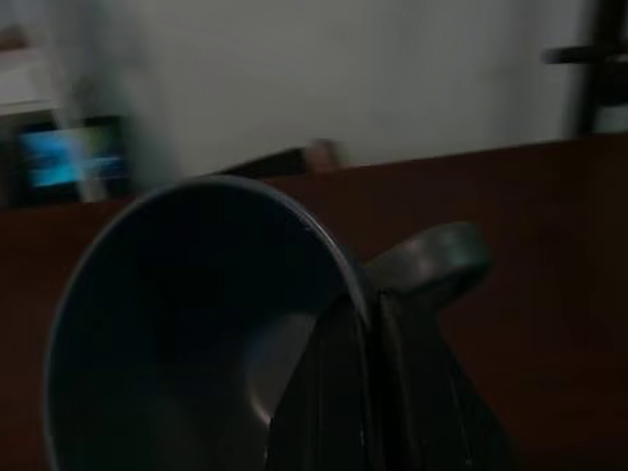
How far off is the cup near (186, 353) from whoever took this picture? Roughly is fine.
approximately 16 cm
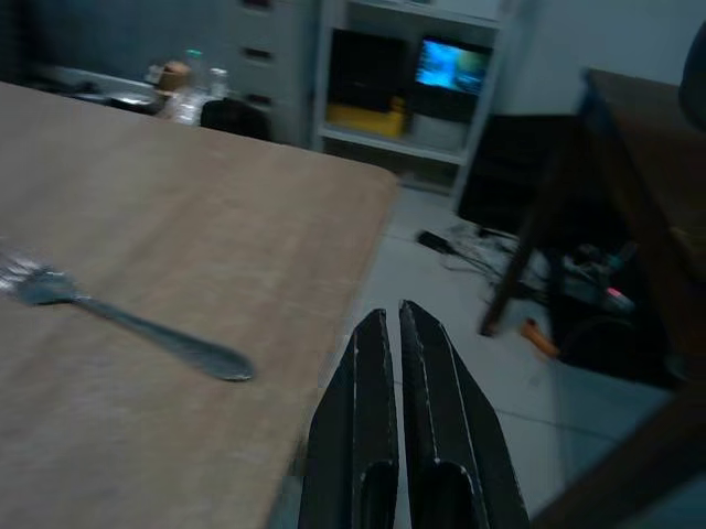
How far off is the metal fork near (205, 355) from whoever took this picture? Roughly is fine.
approximately 24 cm
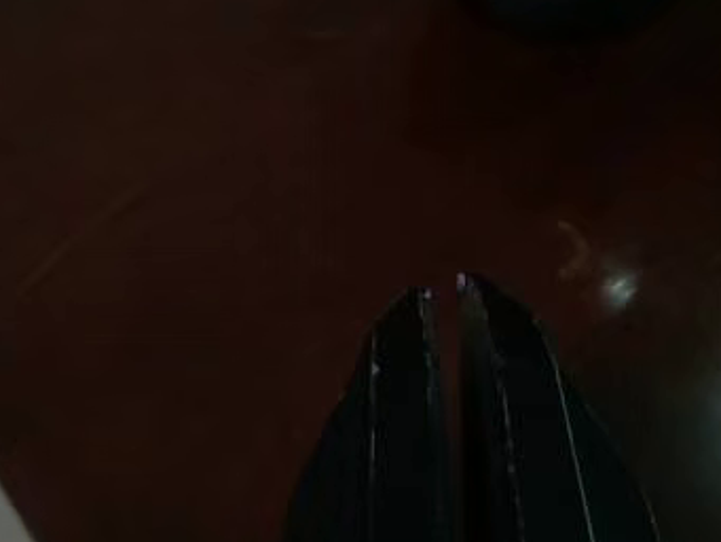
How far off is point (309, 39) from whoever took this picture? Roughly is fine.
approximately 29 cm
